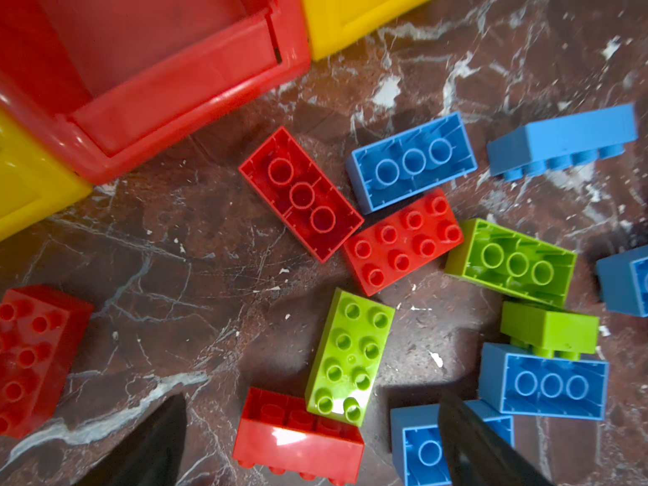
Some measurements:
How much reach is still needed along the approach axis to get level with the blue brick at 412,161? About 10.1 cm.
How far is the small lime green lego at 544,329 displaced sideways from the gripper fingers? 12.7 cm to the right.
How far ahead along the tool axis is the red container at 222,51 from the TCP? About 8.7 cm.
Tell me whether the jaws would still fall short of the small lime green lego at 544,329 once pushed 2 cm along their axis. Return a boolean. True
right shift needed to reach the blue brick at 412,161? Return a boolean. True
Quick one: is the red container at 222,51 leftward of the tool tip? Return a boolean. True
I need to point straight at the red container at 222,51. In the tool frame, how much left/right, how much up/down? 3.7 cm to the left, 10.5 cm up.
